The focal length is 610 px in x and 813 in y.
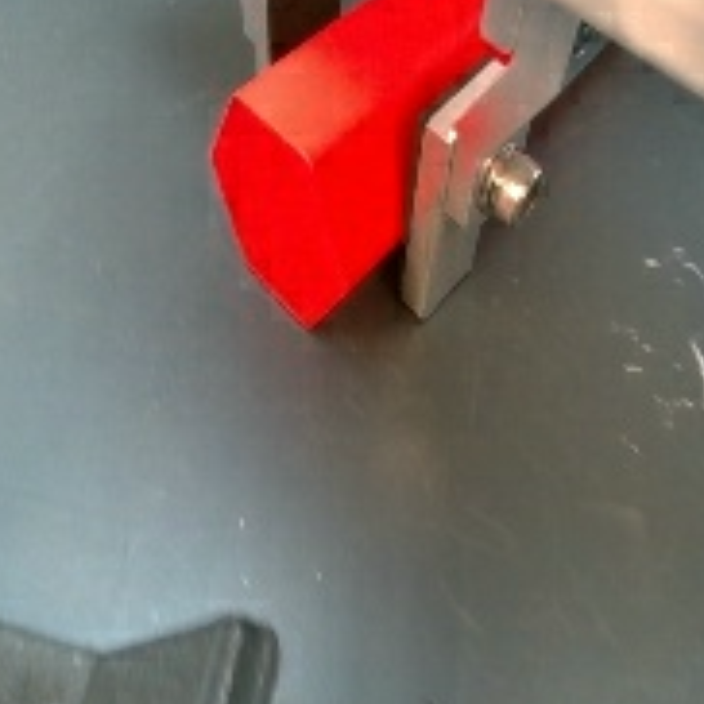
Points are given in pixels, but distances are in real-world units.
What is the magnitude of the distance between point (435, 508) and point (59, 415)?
76 mm

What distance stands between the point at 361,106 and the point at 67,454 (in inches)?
3.00

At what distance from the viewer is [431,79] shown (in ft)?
0.402

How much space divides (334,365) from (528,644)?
0.055 metres

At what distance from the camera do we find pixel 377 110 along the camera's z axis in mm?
114

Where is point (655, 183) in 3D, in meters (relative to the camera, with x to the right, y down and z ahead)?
(0.082, -0.034, 0.166)

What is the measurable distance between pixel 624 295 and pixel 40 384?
0.436 ft

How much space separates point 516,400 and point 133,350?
8.2cm

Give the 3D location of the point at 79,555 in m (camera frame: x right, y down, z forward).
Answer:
(-0.049, 0.028, 0.108)

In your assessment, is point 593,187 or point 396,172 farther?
point 593,187

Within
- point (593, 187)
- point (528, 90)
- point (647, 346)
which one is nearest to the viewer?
point (528, 90)

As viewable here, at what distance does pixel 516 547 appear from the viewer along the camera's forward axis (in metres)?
0.115

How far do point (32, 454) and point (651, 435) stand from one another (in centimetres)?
12.6

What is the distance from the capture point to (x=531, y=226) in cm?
15.5

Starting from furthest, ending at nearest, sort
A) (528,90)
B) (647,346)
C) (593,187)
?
(593,187), (647,346), (528,90)

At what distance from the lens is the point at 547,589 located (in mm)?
112

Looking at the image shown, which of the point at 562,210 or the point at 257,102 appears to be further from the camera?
the point at 562,210

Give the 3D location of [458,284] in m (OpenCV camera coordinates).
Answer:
(0.025, -0.012, 0.144)

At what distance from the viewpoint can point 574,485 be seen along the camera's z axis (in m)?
0.122

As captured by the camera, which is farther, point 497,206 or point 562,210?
point 562,210

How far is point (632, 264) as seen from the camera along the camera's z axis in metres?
0.152

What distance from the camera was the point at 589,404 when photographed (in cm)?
13.2

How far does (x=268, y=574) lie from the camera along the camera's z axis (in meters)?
0.109
